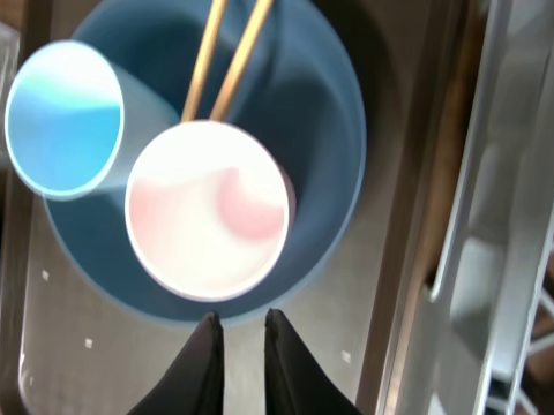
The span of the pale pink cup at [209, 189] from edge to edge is 7.8 cm.
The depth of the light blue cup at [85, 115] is 22.0 cm.
